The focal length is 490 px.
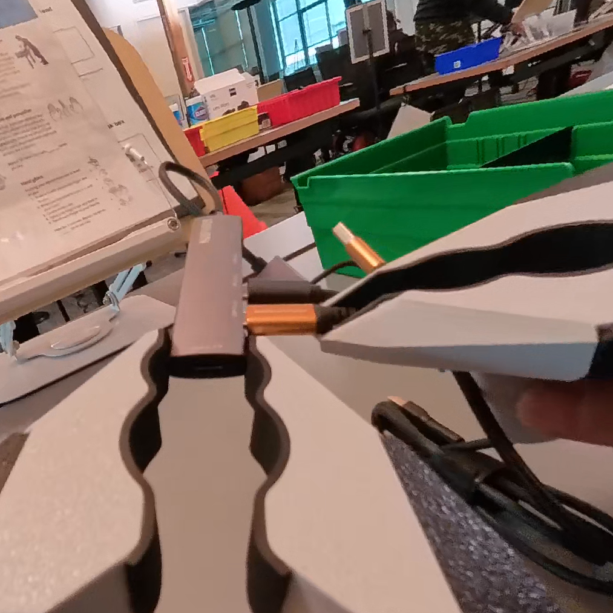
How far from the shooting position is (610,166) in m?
0.18

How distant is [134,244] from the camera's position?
434mm

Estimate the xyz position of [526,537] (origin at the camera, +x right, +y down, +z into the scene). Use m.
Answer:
(0.086, 0.095, 0.206)

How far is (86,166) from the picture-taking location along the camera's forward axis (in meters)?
0.45

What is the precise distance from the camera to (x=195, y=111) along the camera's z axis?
2.55 m

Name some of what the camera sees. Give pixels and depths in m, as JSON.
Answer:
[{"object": "green bin", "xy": [441, 187], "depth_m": 0.387}, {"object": "orange plug", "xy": [281, 319], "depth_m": 0.149}, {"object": "slim grey USB hub", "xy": [211, 278], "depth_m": 0.167}]

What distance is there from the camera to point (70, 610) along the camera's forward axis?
0.176 feet

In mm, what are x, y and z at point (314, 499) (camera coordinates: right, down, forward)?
(1, 33, 79)

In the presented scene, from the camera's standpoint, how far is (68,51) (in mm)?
483

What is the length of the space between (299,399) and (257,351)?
2.3cm

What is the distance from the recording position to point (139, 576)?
62 mm

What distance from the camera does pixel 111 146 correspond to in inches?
18.65

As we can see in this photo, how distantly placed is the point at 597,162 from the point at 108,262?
1.436 feet
